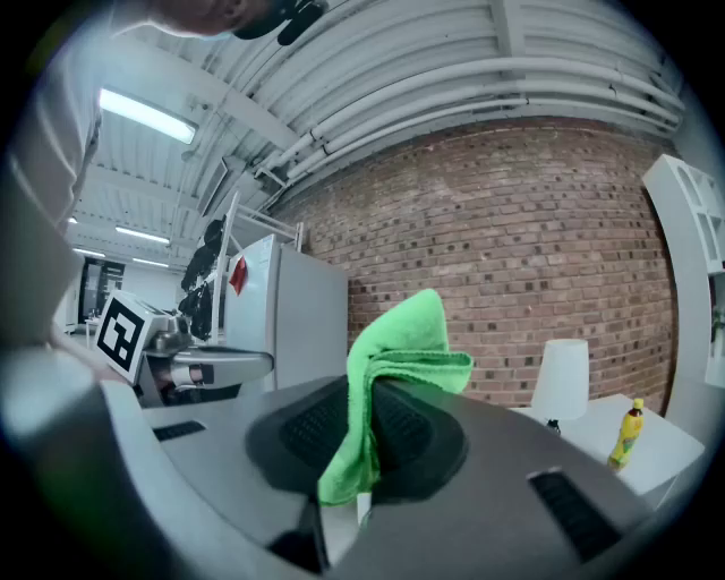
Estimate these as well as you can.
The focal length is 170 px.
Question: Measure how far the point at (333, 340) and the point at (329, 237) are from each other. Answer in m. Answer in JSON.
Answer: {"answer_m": 0.81}

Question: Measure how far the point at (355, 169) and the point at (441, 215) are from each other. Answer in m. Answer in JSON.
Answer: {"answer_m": 0.90}

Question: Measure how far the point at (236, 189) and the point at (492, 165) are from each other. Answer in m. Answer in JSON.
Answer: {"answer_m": 2.34}

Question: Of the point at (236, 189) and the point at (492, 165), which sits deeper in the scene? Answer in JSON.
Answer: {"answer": "point at (236, 189)"}

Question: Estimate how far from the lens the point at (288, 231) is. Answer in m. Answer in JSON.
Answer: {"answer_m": 1.40}

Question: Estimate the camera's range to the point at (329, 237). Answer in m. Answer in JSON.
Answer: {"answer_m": 1.30}

